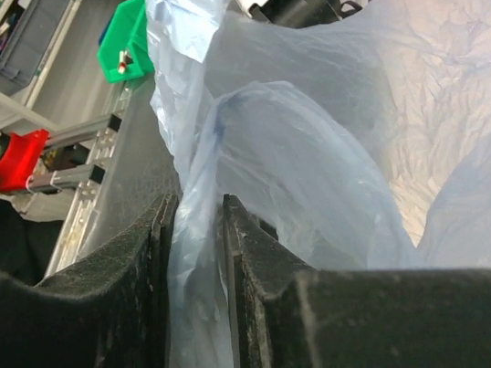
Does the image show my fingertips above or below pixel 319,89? The fingertips appear below pixel 319,89 in the image.
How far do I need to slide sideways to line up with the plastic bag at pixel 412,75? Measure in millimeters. 229 millimeters right or so.
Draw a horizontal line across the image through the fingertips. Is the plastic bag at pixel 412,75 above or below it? In the image, the plastic bag at pixel 412,75 is above the fingertips.
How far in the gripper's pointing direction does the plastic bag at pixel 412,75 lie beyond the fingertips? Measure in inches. 10.6 inches ahead.
